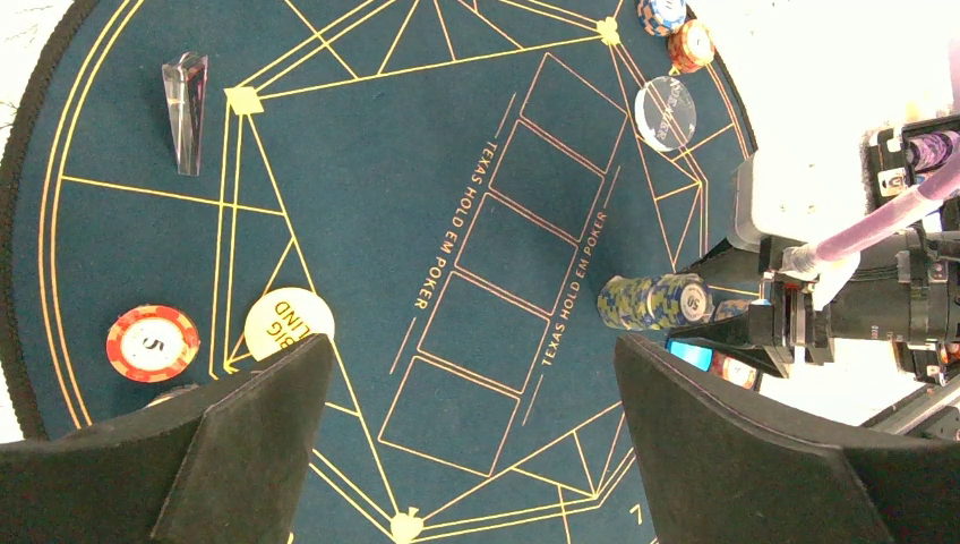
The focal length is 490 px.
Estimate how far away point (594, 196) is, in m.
0.393
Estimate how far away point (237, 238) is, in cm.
28.3
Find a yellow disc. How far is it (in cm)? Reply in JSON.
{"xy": [291, 314], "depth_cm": 28.9}
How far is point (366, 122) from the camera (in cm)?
31.6
